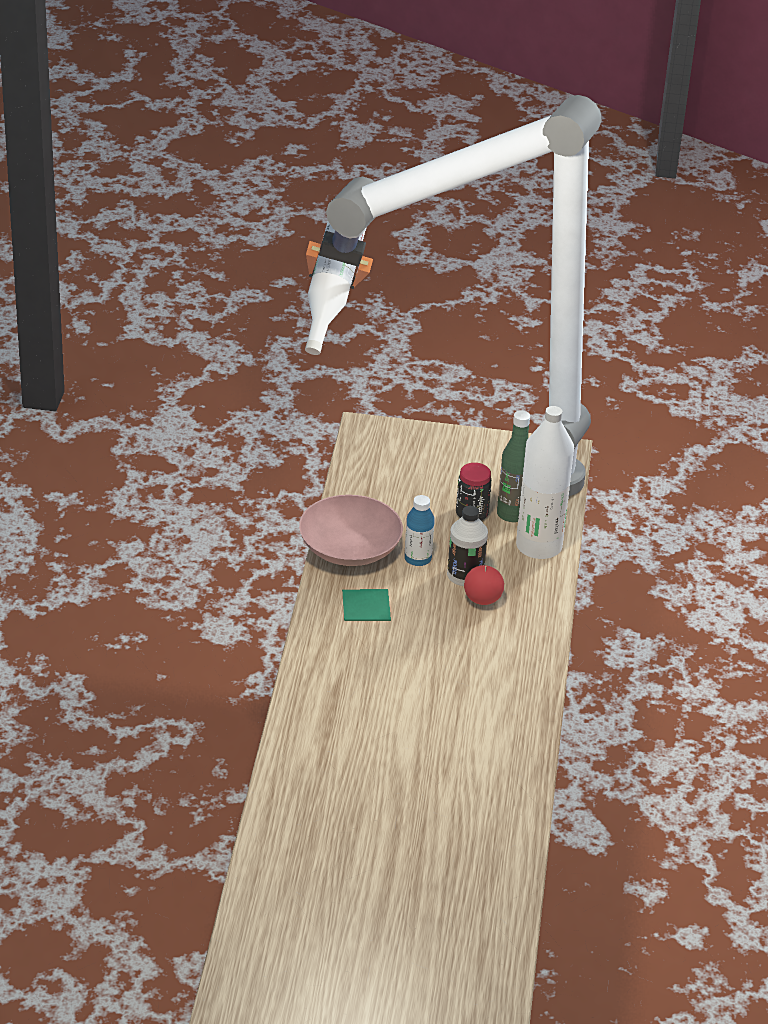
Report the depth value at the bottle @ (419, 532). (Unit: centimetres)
It's 433 cm away.
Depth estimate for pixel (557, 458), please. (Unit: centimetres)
About 427 cm from the camera.
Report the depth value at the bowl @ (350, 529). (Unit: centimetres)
Estimated at 445 cm.
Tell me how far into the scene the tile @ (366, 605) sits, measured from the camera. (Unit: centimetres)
428 cm from the camera.
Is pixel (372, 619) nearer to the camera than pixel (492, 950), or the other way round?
The closer one is pixel (492, 950).
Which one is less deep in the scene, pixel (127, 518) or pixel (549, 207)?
That's pixel (127, 518).
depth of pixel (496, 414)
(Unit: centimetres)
Its depth is about 579 cm.
